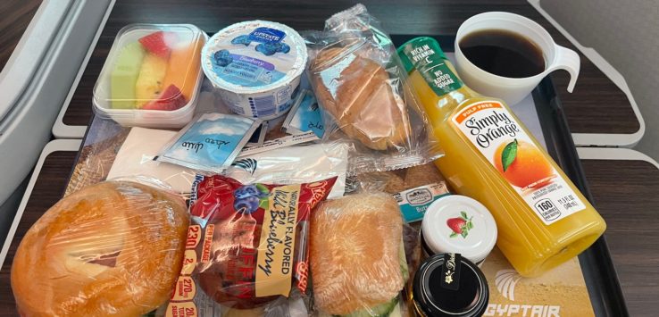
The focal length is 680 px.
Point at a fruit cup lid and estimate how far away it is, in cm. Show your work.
Position in the image: (151, 68)
Endpoints: (94, 100), (205, 37)
Size in the image = √((205 - 94)² + (100 - 37)²) = 128 px
Actual size ≈ 9.9 cm
Distance from the camera = focal length × actual size / size in the image = 680 × 9.9 / 128 = 52.6 cm
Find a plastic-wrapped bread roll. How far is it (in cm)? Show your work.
Position in the image: (360, 96)
Endpoints: (321, 50), (402, 146)
Size in the image = √((402 - 321)² + (146 - 50)²) = 126 px
Actual size ≈ 9.5 cm
Distance from the camera = focal length × actual size / size in the image = 680 × 9.5 / 126 = 51.3 cm
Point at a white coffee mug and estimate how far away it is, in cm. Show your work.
Position in the image: (506, 83)
Endpoints: (455, 51), (579, 64)
Size in the image = √((579 - 455)² + (64 - 51)²) = 125 px
Actual size ≈ 9.5 cm
Distance from the camera = focal length × actual size / size in the image = 680 × 9.5 / 125 = 51.7 cm
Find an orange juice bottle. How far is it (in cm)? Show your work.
Position in the image: (502, 166)
Endpoints: (405, 43), (571, 255)
Size in the image = √((571 - 405)² + (255 - 43)²) = 269 px
Actual size ≈ 18.8 cm
Distance from the camera = focal length × actual size / size in the image = 680 × 18.8 / 269 = 47.5 cm
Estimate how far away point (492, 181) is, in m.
0.469
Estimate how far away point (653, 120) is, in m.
0.623
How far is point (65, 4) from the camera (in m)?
0.566
